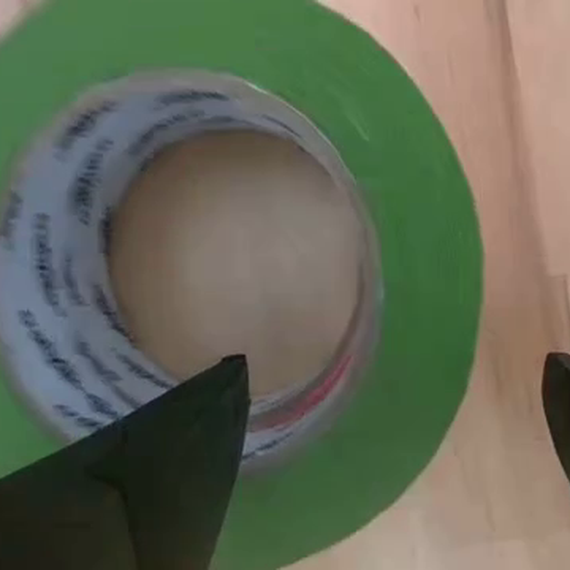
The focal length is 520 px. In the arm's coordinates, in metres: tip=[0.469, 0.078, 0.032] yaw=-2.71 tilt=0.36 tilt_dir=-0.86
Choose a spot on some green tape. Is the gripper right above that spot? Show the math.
Green tape: pixel (284, 45)
Where the gripper would land: (403, 376)
Gap right in the picture ≈ -0.021 m
Gap up in the picture ≈ 0.064 m
Picture right, in the arm's axes = (cos(yaw), sin(yaw)) = (cos(-2.71), sin(-2.71)) = (-0.908, -0.418)
Picture up, in the arm's axes = (-sin(yaw), cos(yaw)) = (0.418, -0.908)
Move = gap right × picture right + gap up × picture up = -0.021 × (-0.908, -0.418) + 0.064 × (0.418, -0.908) = (0.046, -0.049) m
Target = tip + move = (0.469, 0.078) + (0.046, -0.049) = (0.515, 0.029) m
Length of the move = √(0.046² + (-0.049)²) = 0.067 m
Lined up (within 0.02 m)? 0.067 ≥ 0.02, so no
